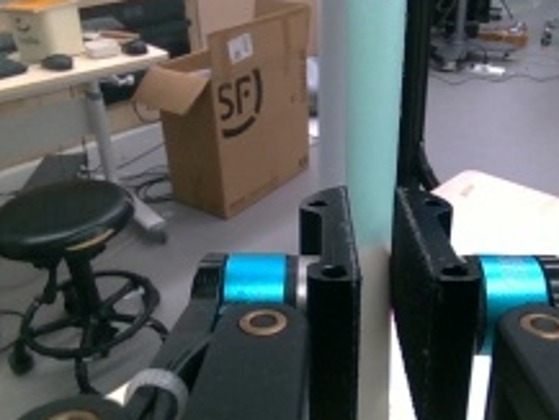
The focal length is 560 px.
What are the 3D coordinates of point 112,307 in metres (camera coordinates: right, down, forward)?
(-0.434, 0.256, 1.493)

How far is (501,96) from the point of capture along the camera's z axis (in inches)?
127.52

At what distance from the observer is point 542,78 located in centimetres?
348.9

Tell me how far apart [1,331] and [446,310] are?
178.7 cm

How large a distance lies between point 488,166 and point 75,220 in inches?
72.58

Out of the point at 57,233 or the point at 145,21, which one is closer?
the point at 57,233

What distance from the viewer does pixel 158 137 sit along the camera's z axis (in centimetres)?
280.7

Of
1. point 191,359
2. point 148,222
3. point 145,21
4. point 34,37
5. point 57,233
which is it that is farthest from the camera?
point 145,21

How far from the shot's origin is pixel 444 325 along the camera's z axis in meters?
0.077

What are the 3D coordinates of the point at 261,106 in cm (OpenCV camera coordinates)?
(-6.1, -37.4, 204.1)

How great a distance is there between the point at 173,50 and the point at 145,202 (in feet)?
3.217

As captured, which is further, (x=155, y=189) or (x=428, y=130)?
(x=428, y=130)

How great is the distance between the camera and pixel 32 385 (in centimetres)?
145.2

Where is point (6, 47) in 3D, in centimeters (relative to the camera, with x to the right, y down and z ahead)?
(-82.0, -49.1, 173.8)

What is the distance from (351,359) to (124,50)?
1.771m

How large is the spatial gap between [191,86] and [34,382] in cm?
96.8

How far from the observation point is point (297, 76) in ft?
7.050

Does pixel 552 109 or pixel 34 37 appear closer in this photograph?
pixel 34 37

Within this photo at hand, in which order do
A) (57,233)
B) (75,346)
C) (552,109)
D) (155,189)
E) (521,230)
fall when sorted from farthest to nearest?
(552,109) > (155,189) > (75,346) > (57,233) > (521,230)

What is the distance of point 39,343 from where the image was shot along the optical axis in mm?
1400

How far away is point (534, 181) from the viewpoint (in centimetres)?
231.6

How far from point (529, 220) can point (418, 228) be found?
0.777 m

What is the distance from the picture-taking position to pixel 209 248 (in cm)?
194.5
